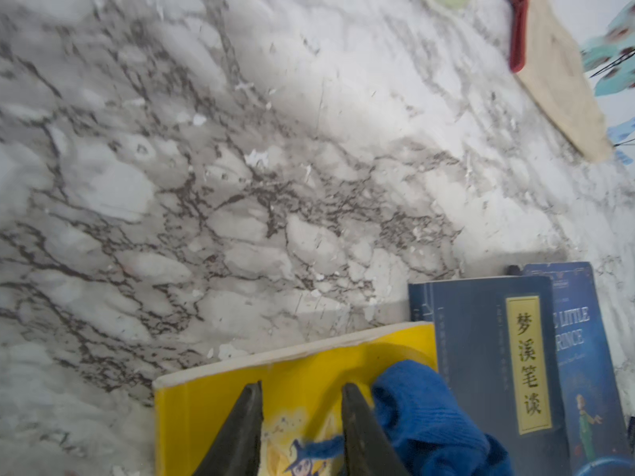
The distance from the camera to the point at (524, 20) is thirty-one centimetres.
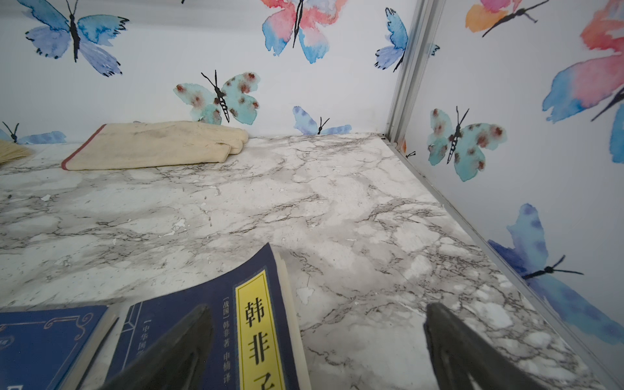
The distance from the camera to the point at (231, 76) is forty centimetres.
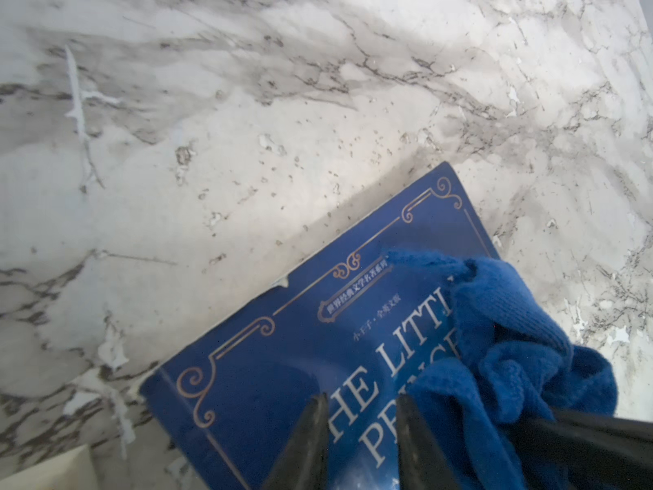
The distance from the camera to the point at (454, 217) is twelve centimetres.
